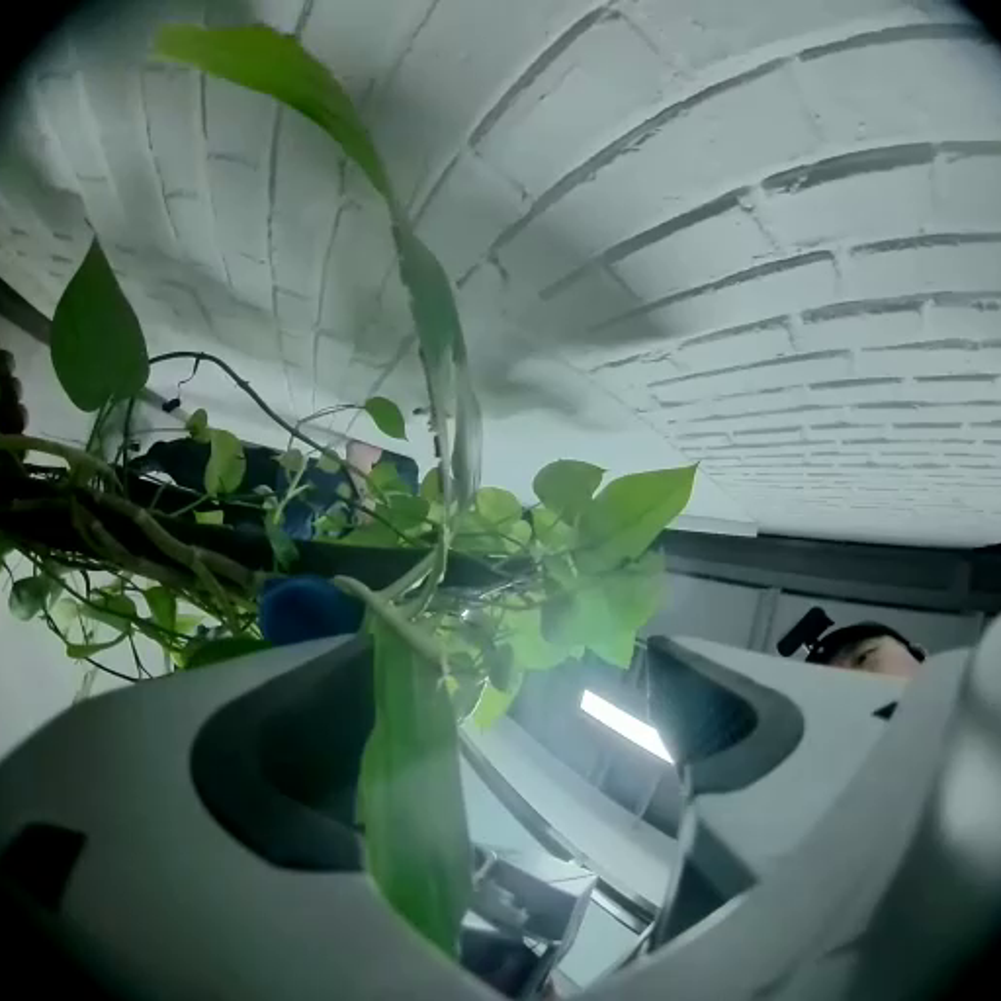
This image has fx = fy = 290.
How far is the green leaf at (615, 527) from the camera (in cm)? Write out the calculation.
Physical size: about 19.0 cm
Opposite edges: (579, 564), (674, 469)
Size in the image = sqrt((674 - 579)^2 + (564 - 469)^2) = 134 px
Depth = focal length * physical size / size in the image = 290 * 19.0 / 134 = 41.1 cm
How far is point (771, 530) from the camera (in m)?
1.604
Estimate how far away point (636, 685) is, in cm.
240.6
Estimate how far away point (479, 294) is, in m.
0.270
